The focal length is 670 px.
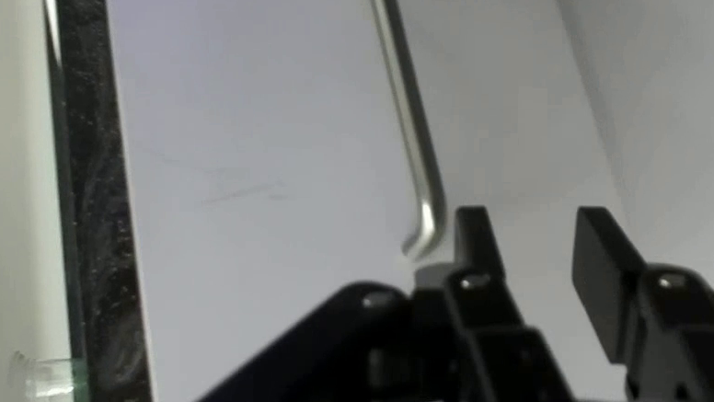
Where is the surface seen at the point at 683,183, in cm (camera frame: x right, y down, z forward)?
(28.0, -1.5, 56.1)

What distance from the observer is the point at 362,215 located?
0.421 metres

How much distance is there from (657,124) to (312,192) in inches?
13.18

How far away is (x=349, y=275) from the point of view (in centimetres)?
40.9

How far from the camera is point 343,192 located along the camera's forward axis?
1.381 feet

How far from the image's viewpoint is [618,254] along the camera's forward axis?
13.7cm

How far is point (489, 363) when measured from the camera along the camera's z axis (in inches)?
3.75

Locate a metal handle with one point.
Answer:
[404,83]

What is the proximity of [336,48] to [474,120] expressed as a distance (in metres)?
0.114

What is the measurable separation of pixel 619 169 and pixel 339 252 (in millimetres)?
275

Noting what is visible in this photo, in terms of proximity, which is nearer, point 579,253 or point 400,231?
point 579,253

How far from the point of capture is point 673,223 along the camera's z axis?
0.548m

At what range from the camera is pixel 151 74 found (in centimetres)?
41.8

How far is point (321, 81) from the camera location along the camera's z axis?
0.440 m

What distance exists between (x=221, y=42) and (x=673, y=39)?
0.417 m

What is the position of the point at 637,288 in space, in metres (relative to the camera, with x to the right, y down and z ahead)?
(0.053, 0.016, 0.124)

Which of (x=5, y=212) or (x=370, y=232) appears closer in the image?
(x=370, y=232)

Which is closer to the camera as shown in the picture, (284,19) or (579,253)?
(579,253)
